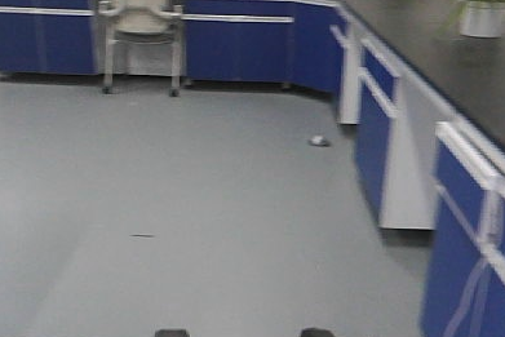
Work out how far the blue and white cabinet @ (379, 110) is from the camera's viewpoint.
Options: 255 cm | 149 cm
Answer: 255 cm
